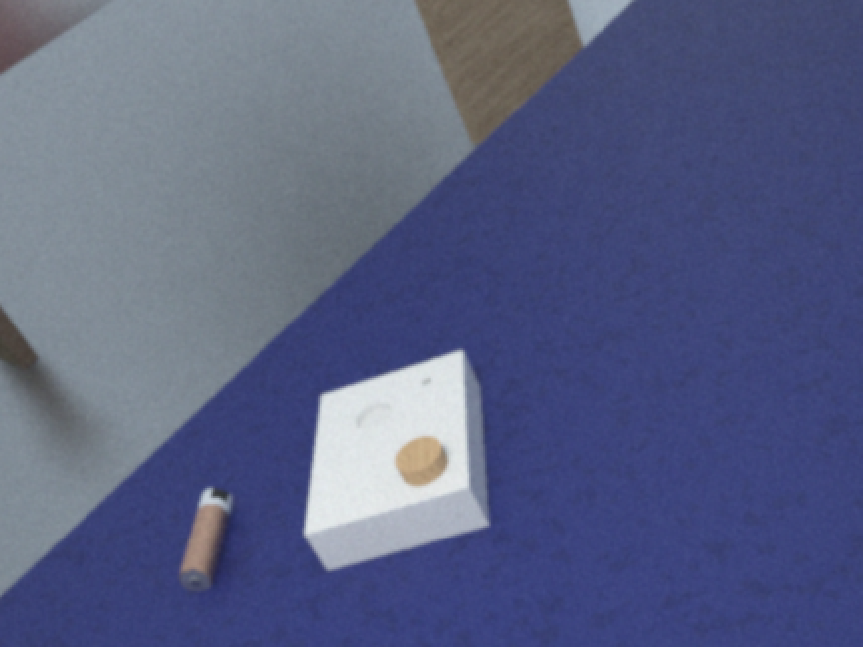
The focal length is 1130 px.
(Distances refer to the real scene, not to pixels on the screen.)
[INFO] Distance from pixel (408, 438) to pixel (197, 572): 11 cm
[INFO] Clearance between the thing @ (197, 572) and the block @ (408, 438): 5 cm
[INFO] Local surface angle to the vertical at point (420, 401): 90°
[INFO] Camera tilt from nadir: 58°
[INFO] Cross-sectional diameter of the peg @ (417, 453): 2 cm
